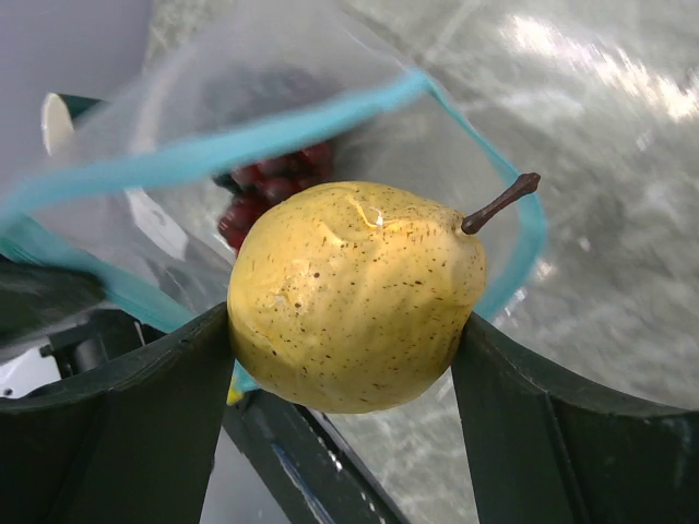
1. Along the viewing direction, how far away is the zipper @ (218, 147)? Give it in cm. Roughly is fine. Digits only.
11
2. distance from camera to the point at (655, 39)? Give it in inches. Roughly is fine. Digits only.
8
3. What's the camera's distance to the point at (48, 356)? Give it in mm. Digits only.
352
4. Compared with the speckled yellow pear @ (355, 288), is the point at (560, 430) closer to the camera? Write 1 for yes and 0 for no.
1
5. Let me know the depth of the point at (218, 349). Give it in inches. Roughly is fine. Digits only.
5
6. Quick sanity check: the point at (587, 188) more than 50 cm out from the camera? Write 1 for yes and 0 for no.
0
